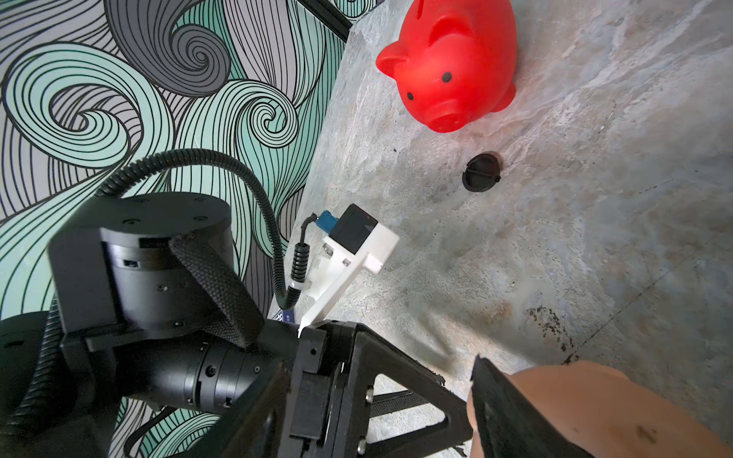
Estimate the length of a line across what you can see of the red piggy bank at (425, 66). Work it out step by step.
True size ≈ 11.6 cm
Opposite edges: (376, 66), (515, 66)
Apparent size = 515 − 376 = 139 px
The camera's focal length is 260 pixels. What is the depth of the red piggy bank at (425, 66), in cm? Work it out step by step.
Distance from the camera = focal length × true size ÷ apparent size = 260 × 11.6 ÷ 139 = 21.7 cm
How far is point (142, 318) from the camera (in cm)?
12.7
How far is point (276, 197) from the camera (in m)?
0.582
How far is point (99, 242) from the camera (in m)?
0.114
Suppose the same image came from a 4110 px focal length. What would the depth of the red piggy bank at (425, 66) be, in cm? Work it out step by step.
Distance from the camera = focal length × true size ÷ apparent size = 4110 × 11.6 ÷ 139 = 343.0 cm
